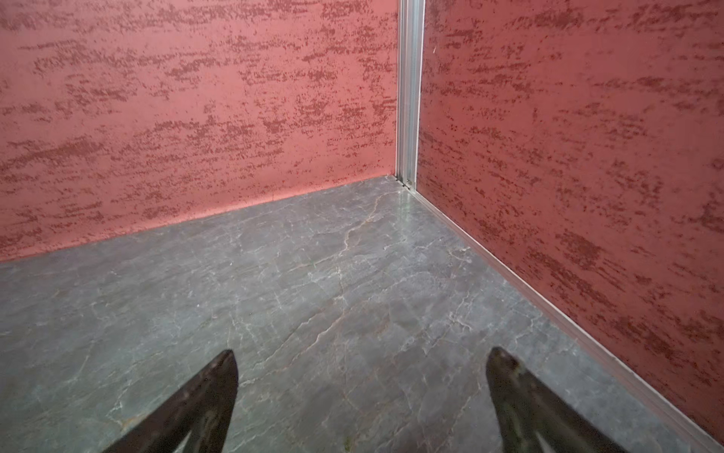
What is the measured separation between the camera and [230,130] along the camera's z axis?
41.4 centimetres

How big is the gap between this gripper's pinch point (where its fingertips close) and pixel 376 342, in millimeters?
144

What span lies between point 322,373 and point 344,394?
0.025 meters

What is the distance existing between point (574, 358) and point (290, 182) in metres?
0.454

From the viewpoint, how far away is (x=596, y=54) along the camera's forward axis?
208 millimetres

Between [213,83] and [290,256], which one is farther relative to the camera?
[213,83]

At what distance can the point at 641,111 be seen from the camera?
0.192 meters

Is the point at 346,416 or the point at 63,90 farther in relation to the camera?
the point at 63,90

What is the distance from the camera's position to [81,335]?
0.257 meters

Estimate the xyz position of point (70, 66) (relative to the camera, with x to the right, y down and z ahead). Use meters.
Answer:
(-0.366, -0.186, 0.322)

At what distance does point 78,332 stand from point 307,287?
234 millimetres

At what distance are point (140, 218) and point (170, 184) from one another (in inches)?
3.13

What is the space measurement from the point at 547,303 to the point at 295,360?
0.291 m

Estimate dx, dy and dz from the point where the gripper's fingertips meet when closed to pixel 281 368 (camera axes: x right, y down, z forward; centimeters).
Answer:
(-6.6, 6.5, 12.1)

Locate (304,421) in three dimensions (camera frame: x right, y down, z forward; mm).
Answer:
(-39, 134, 184)

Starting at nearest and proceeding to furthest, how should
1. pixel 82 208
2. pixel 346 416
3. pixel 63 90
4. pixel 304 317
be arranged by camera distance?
pixel 346 416
pixel 304 317
pixel 63 90
pixel 82 208

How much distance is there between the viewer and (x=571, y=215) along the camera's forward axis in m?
0.258

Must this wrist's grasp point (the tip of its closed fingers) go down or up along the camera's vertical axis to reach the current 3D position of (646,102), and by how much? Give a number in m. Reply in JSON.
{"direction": "up", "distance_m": 0.134}

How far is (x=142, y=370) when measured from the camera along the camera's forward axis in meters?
0.223

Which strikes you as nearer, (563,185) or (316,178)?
(563,185)

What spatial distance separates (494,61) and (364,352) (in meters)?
0.330

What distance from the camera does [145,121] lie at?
0.373 m

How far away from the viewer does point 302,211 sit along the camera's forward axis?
0.419 m

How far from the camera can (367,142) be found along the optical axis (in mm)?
506

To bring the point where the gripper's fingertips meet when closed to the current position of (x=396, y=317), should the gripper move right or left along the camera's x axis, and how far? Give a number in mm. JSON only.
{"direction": "right", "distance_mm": 38}

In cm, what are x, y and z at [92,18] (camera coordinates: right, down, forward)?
(-32.4, -23.2, 30.9)

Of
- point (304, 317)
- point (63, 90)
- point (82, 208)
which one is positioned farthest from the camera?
point (82, 208)
